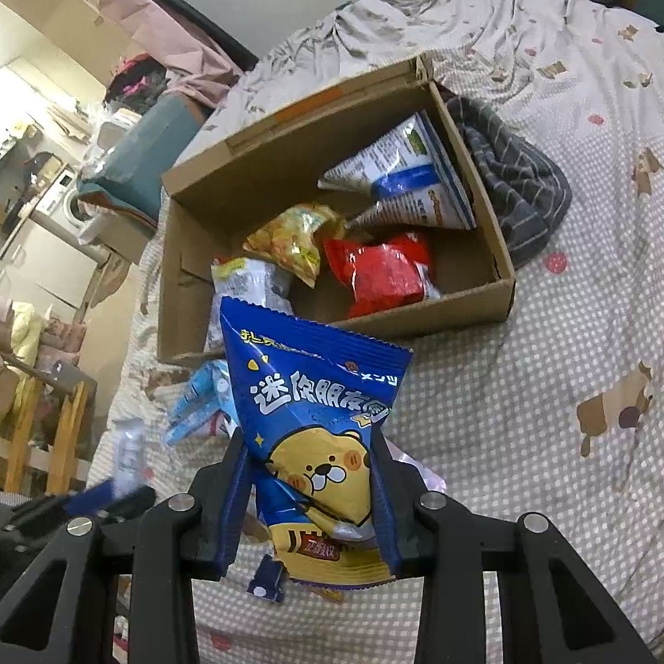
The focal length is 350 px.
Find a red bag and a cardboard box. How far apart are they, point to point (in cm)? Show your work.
Red bag: pixel (385, 276), depth ≈ 24.2 cm
Cardboard box: pixel (231, 188), depth ≈ 33.2 cm
Gap in the image plane ≈ 17.6 cm
Depth gap = 33.2 − 24.2 = 9.0 cm
Total distance = √(gap in the image plane² + depth gap²) = √(17.6² + 9.0²) = 19.8 cm
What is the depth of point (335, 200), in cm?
34.9
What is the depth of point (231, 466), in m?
0.092
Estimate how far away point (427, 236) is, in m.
0.286
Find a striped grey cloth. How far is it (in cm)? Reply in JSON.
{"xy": [527, 188], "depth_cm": 22.6}
